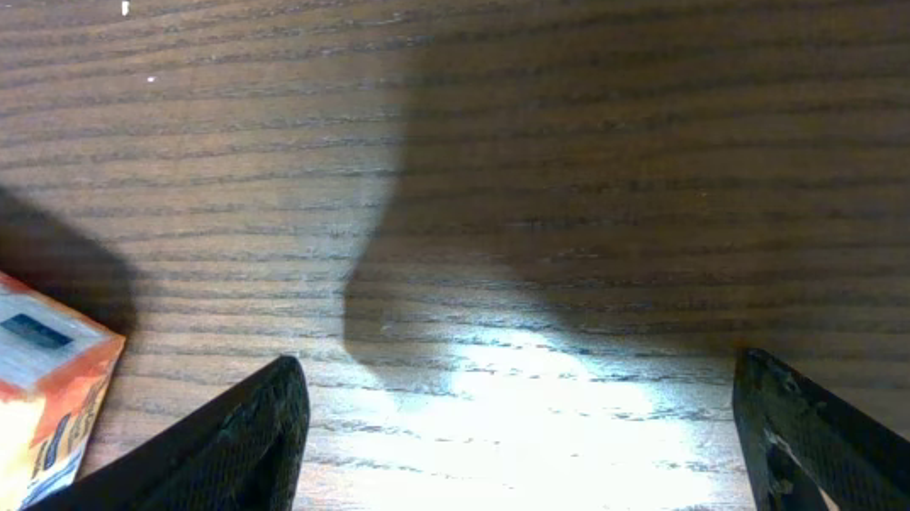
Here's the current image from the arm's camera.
Do I correct left or right to get aligned with the orange box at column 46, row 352?
Answer:
left
What's the z-distance of the orange box from the camera? Measure in millimetres. A rough figure will do.
Answer:
102 mm
What's the vertical misalignment between the gripper heading and the orange box, seen in the wrist cam? Measure in millimetres. A rough figure will do.
Answer:
3 mm up
